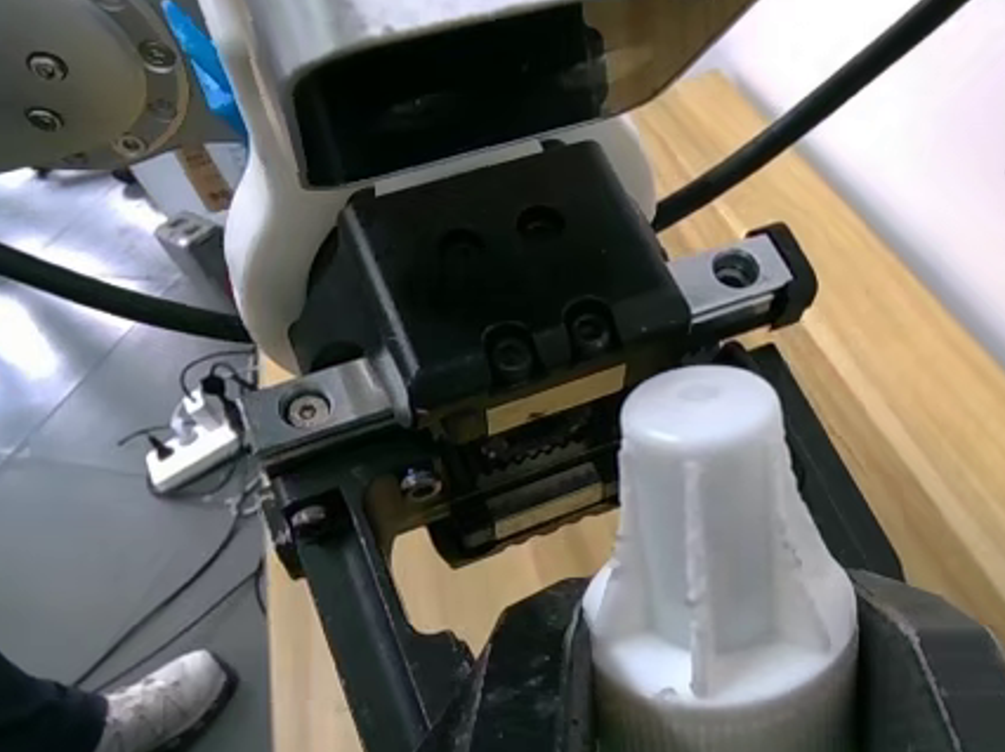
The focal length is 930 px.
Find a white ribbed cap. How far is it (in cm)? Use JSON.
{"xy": [720, 607], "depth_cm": 7.9}
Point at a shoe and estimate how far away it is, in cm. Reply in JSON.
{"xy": [171, 706], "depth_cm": 100.8}
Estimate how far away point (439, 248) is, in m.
0.114
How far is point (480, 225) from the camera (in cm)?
11.5
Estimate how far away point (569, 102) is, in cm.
11.0
